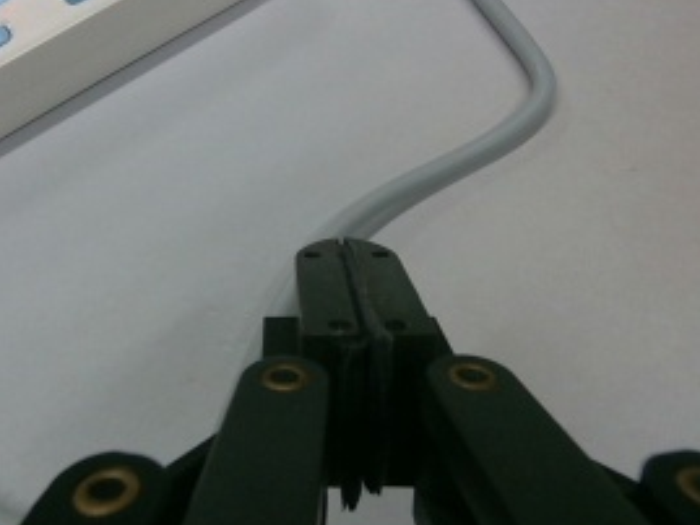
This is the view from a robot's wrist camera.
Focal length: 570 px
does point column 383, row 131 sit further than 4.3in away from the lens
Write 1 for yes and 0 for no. 1
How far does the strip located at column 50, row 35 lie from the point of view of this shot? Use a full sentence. The camera sees the strip located at column 50, row 35 at a depth of 189mm.
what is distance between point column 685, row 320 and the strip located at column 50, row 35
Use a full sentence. Between point column 685, row 320 and the strip located at column 50, row 35, the distance is 222mm.
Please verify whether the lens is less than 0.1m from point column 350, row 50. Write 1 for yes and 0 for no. 0
